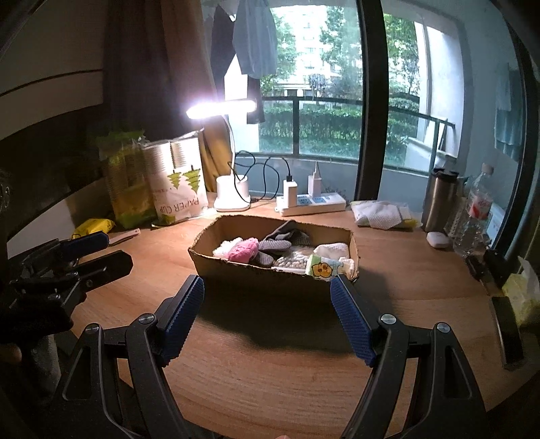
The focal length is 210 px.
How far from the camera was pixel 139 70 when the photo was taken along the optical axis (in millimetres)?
427

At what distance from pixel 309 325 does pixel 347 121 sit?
62.4 cm

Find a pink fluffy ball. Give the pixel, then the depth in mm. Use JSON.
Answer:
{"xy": [243, 250], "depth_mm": 306}

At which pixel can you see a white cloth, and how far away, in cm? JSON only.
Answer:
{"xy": [332, 251], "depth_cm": 32.8}

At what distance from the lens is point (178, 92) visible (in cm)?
47.2

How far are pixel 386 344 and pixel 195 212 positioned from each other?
1.762 ft

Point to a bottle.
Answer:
(476, 216)

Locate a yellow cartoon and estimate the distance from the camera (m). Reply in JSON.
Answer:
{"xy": [322, 268], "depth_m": 0.283}

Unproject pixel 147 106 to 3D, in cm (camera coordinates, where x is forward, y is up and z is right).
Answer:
(49.6, 35.4, -36.8)

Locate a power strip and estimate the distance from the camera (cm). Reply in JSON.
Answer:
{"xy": [311, 203], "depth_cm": 54.8}

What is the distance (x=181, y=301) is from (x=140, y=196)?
501mm

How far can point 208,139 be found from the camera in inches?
22.42

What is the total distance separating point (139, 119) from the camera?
1.700 feet

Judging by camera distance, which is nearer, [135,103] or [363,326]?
[363,326]

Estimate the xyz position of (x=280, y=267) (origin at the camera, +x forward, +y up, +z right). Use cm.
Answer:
(32.0, -7.4, 2.2)

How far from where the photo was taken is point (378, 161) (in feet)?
1.850

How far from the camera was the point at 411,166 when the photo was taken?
5.852 ft

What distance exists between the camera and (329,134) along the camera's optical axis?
647 mm

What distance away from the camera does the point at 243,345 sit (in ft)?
0.792

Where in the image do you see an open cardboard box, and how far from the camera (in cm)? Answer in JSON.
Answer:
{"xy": [263, 274], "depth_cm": 28.2}

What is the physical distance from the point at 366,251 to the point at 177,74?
0.664 metres

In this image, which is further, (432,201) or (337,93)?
(337,93)
